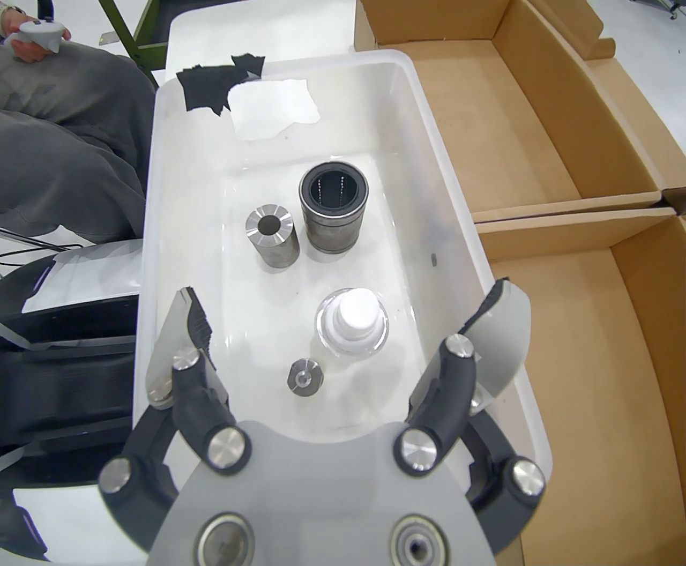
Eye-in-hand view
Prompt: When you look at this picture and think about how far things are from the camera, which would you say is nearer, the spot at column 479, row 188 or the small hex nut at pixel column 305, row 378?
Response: The small hex nut at pixel column 305, row 378

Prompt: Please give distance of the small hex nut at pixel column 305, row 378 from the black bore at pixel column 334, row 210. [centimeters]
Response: 12 cm

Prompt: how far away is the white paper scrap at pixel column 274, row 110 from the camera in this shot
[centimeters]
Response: 22 cm

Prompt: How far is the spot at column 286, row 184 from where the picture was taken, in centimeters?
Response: 28 cm

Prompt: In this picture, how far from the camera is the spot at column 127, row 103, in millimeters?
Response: 469 mm

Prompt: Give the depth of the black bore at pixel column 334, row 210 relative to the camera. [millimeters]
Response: 186 mm

